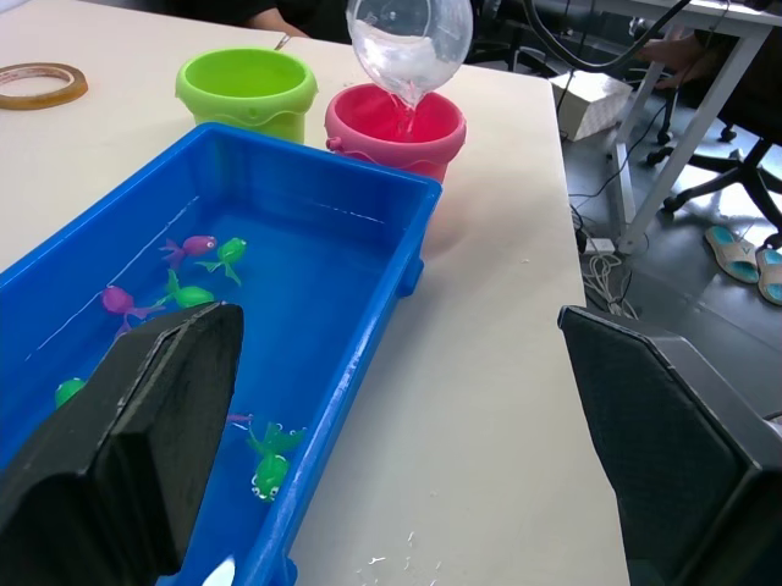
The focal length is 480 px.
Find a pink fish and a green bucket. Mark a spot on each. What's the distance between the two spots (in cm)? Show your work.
Pink fish: pixel (197, 244), depth ≈ 34.3 cm
Green bucket: pixel (235, 84), depth ≈ 44.2 cm
Gap across the image ≈ 15.8 cm
Depth gap = 44.2 - 34.3 = 9.9 cm
Distance = sqrt(gap across the image^2 + depth gap^2) = sqrt(15.8^2 + 9.9^2) = 18.6 cm
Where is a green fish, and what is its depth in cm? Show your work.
Position in the image: (273, 469)
Edge pixels: (261, 499), (278, 424)
Apparent span = sqrt((278 - 261)^2 + (499 - 424)^2) = 77 px
Real span ≈ 4.0 cm
Distance from the camera = focal length * real span / apparent span = 480 * 4.0 / 77 = 24.9 cm
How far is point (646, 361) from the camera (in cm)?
7.0
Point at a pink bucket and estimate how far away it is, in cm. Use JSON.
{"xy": [364, 121], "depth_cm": 41.6}
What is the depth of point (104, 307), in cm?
28.9
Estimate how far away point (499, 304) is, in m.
0.379
